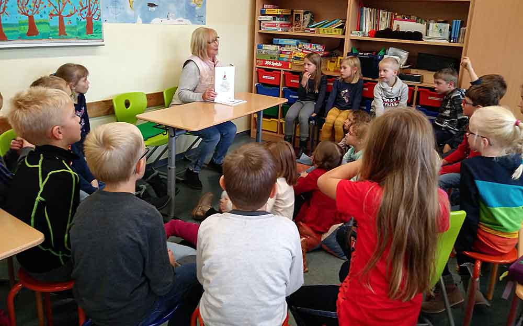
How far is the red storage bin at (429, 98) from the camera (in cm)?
421.3
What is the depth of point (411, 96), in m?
4.367
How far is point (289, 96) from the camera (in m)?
4.992
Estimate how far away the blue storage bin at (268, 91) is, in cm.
508.2
